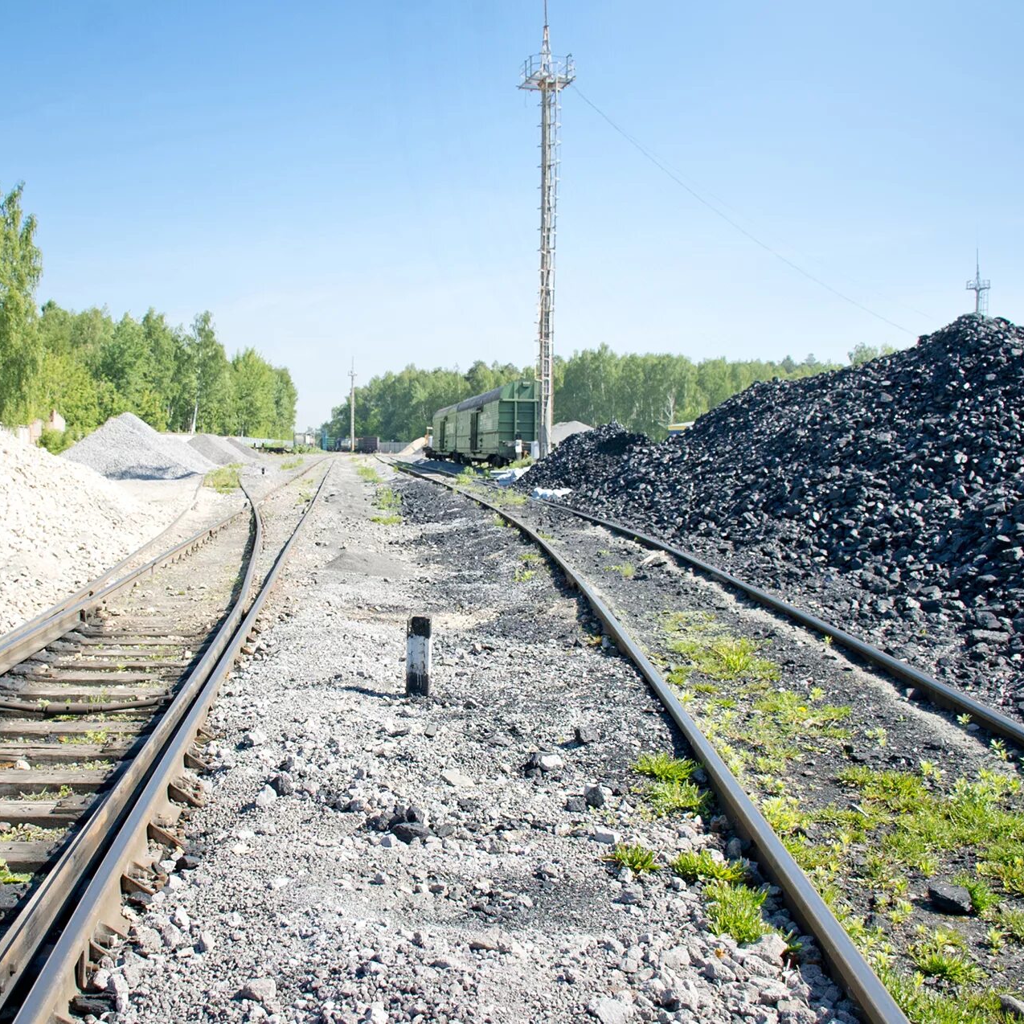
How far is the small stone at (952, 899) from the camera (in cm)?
375.4
